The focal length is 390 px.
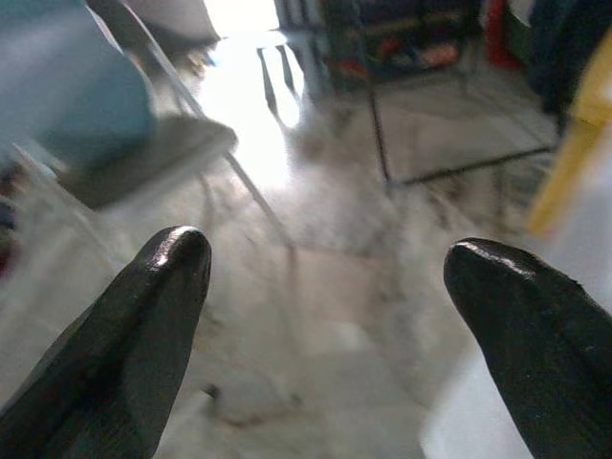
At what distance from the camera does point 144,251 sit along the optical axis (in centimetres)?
8.4

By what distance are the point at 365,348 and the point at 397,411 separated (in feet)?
0.464

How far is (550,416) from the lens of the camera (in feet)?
0.218

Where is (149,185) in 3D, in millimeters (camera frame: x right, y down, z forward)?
(-323, -87, 781)

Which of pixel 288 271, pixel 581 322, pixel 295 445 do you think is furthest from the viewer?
pixel 288 271

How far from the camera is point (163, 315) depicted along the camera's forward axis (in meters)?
0.072

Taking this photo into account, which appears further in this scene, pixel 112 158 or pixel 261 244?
pixel 261 244

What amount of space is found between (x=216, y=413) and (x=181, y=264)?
0.855 metres

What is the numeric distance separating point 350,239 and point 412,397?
45.6cm

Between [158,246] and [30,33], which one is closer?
[158,246]

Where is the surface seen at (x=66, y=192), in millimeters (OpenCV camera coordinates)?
(-510, -76, 806)

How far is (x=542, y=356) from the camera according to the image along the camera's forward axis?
6.7 centimetres

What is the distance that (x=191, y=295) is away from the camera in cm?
8.9

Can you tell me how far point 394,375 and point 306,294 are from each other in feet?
0.960

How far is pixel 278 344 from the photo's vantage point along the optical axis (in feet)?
2.950

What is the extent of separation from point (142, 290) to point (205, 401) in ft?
2.825

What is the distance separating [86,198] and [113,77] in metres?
0.294

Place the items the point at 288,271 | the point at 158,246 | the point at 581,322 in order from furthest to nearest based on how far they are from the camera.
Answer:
the point at 288,271 > the point at 158,246 > the point at 581,322

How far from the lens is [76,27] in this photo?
0.824m

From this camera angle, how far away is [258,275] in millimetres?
1065

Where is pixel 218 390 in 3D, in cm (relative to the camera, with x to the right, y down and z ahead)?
(-20.1, 35.8, 85.3)

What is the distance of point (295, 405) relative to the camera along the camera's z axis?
81.1 centimetres

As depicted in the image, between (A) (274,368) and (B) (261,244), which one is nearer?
(A) (274,368)
